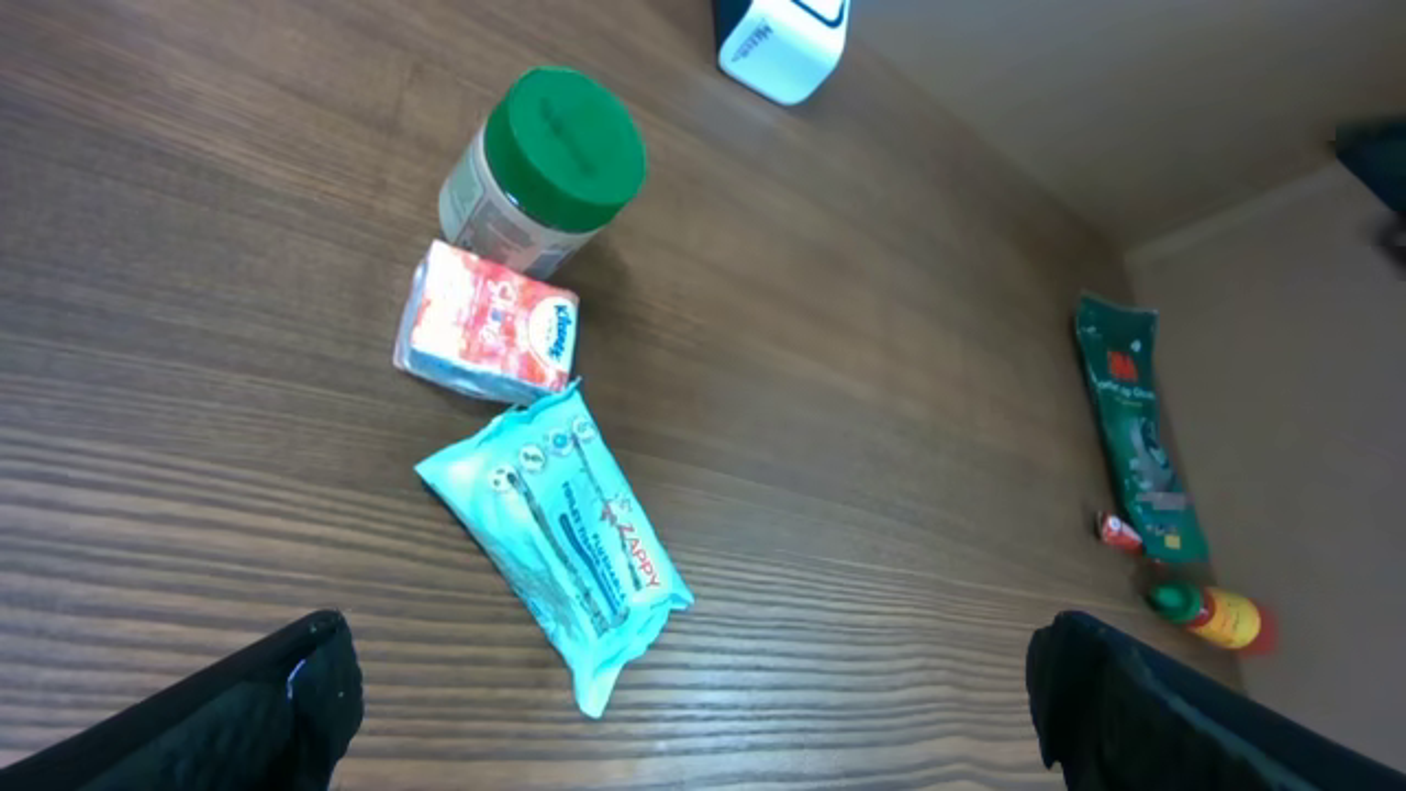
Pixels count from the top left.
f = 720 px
To drag a selection box from the center of the red-and-white packet near x=486, y=341 to the center of the teal wipes pack in top-origin pixel coordinates, would the y displacement be positive or negative?
(a) positive (b) negative
a
Calling sorted(objects, key=lambda o: o.y) on pixel coordinates with y pointing down, which is first, the red-and-white packet near x=486, y=341 or the teal wipes pack?
(a) the teal wipes pack (b) the red-and-white packet
b
